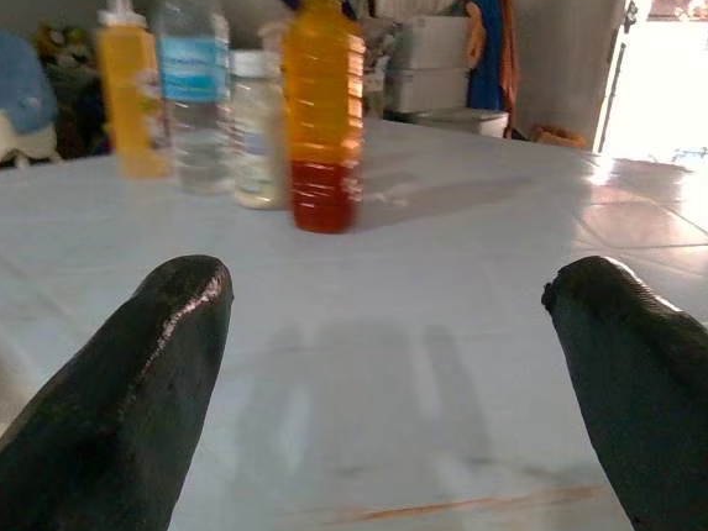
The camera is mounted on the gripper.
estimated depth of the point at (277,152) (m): 0.440
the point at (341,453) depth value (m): 0.191
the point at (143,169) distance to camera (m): 0.547
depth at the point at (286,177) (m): 0.452
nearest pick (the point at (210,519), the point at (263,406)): point at (210,519)
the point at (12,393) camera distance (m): 0.224
